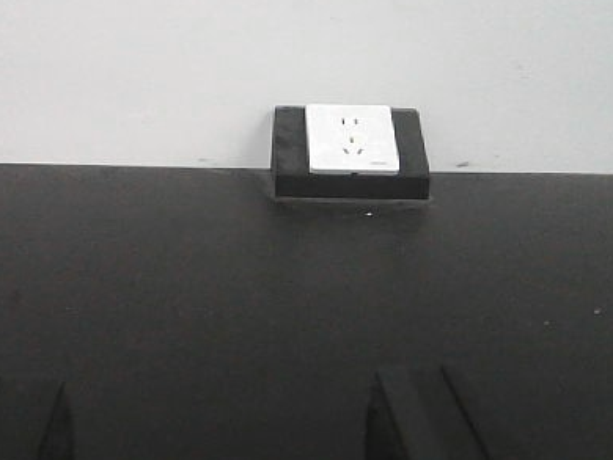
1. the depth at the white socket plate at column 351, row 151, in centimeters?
approx. 74.5cm
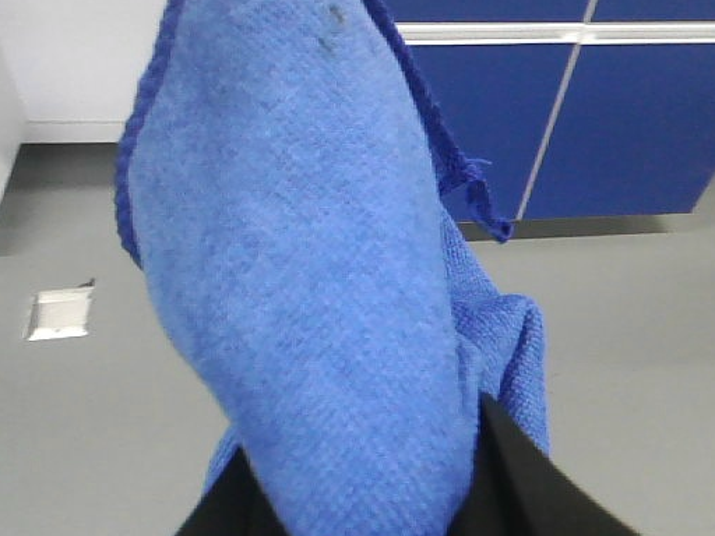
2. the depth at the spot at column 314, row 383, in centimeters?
approx. 9.0cm
